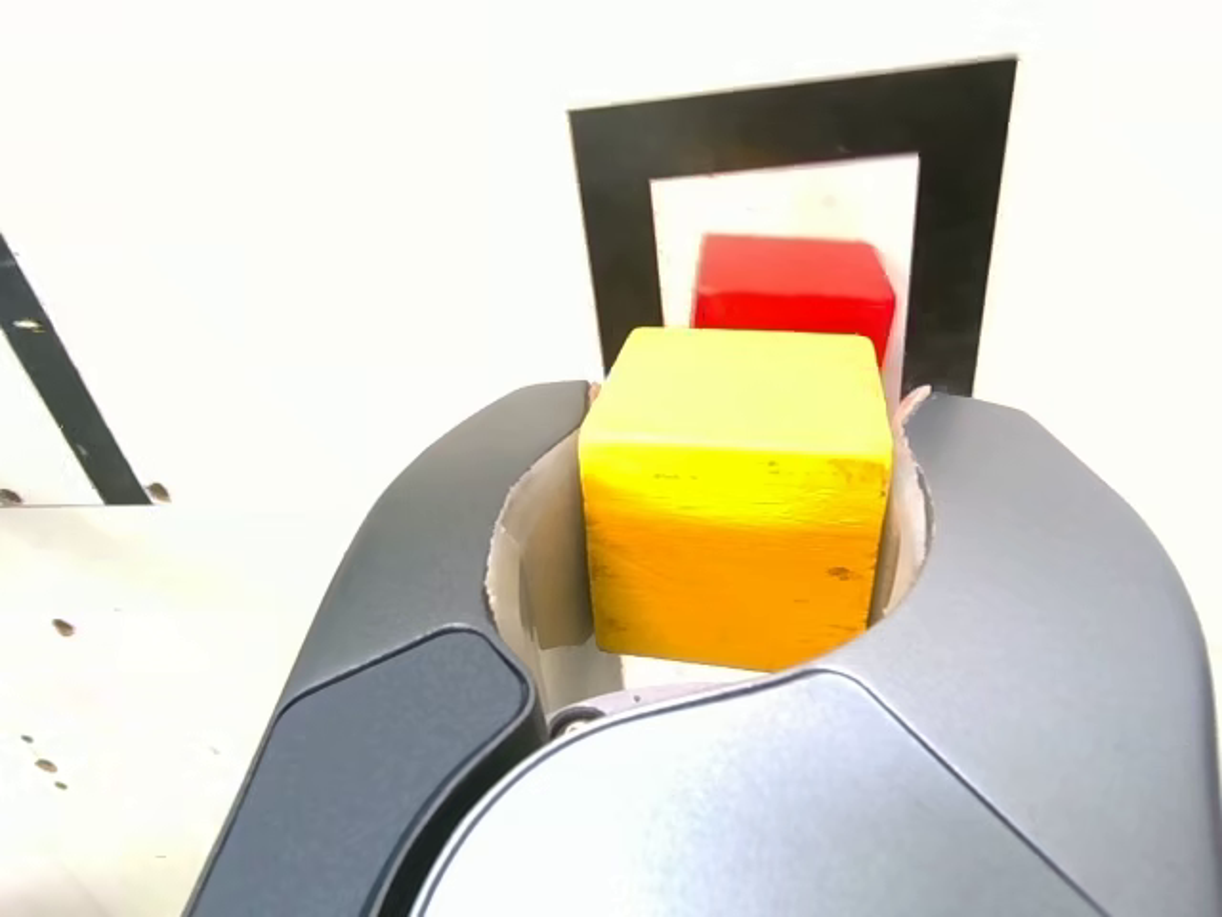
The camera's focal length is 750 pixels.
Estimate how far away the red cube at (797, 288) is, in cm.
16.2
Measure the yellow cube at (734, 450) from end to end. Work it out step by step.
Physical span ≈ 5.2 cm
Opposite edges: (726, 666), (740, 330)
Apparent span = √((740 − 726)² + (666 − 330)²) = 336 px
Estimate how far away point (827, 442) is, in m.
0.091
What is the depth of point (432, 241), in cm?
19.6
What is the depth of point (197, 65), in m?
0.181
